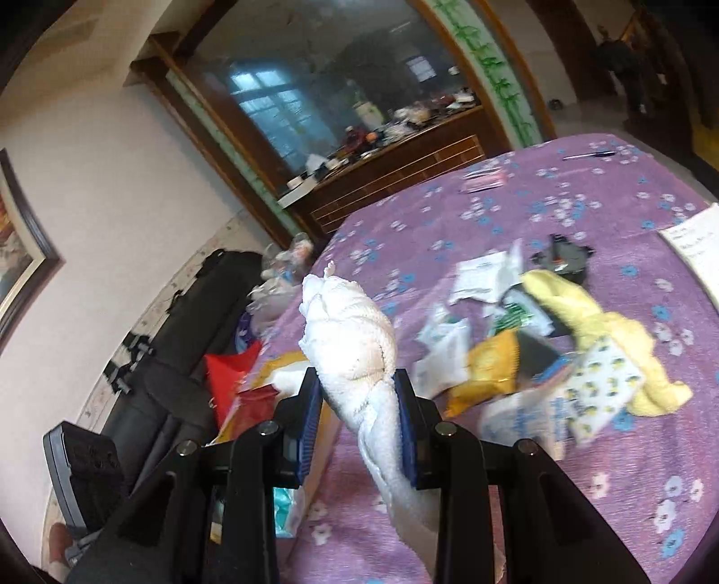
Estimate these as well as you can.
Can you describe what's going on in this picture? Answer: A black gripper holds a twisted white cloth over a table with a purple floral tablecloth, where a yellow cloth and assorted packets are piled, with a black bag and a large glass panel in the background.
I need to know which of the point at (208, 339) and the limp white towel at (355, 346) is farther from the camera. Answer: the point at (208, 339)
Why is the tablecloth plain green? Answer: It isn't; it's purple with flowers.
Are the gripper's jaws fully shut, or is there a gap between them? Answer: The jaws are partly open, with a white cloth between them.
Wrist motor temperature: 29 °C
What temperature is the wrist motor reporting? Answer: The wrist motor is reporting 29 °C.
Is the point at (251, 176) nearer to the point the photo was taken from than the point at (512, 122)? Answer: no
